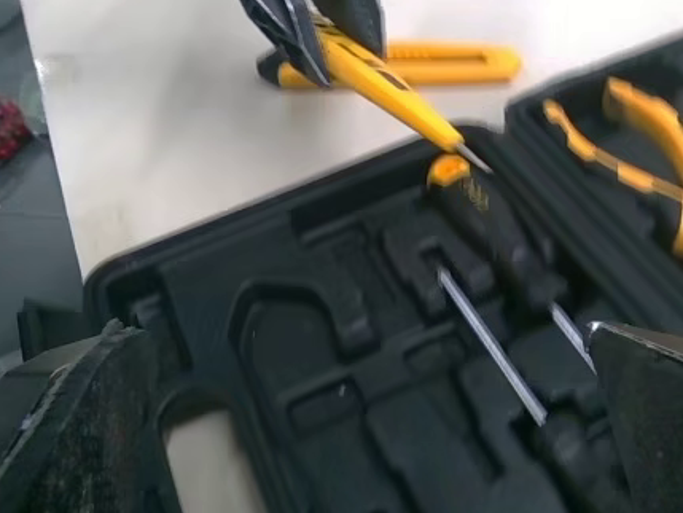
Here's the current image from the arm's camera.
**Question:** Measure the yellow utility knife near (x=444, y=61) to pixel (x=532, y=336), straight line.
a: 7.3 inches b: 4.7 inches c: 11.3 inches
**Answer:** a

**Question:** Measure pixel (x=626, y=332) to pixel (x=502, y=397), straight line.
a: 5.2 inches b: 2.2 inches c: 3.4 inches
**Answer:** a

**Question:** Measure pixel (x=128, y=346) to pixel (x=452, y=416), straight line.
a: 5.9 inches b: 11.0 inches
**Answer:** a

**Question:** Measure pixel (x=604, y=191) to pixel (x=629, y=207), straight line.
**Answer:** 0.5 inches.

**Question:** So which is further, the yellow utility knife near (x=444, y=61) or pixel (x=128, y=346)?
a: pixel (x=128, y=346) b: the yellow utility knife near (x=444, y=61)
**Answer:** b

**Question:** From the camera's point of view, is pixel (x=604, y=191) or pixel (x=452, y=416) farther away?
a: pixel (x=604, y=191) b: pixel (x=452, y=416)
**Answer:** a

